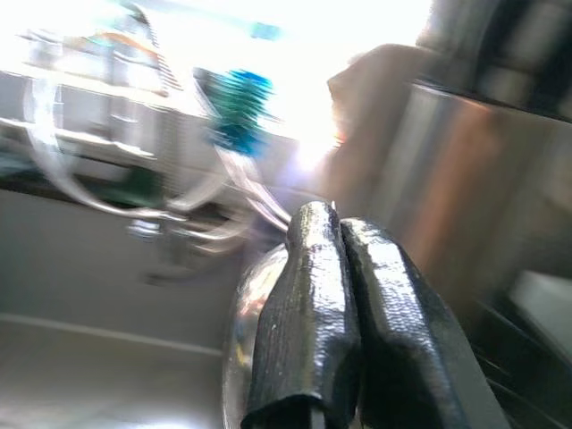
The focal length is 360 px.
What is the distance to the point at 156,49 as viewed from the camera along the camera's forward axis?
16.34 inches

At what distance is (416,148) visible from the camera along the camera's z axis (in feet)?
0.930

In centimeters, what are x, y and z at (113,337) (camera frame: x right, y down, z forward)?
(-27.6, 20.5, 56.5)

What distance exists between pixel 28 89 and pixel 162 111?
0.154m

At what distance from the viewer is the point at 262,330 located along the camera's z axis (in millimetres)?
60

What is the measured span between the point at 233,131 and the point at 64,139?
0.247 meters

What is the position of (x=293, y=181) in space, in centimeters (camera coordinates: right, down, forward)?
(1.0, -3.8, 50.8)

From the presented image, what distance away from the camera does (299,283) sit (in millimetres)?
62

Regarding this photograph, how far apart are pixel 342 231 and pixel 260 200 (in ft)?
1.187

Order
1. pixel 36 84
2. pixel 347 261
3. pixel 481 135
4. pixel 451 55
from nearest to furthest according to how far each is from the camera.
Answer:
pixel 347 261 < pixel 481 135 < pixel 451 55 < pixel 36 84

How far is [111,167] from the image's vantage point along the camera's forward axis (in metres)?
0.489

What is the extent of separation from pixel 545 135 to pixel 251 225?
0.321 meters

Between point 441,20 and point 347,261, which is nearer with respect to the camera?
point 347,261

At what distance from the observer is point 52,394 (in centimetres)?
47.4

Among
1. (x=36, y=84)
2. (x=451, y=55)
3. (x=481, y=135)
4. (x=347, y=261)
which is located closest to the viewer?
(x=347, y=261)

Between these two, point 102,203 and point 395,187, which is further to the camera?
point 102,203

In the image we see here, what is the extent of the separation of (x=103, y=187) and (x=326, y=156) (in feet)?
1.024

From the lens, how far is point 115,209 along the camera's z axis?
1.534 ft

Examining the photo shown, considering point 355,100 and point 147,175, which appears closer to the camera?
point 355,100

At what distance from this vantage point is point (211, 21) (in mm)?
468

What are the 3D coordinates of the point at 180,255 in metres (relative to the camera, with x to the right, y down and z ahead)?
(-0.114, 0.049, 0.381)

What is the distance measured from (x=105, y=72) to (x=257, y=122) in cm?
26.4

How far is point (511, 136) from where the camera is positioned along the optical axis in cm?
25.4
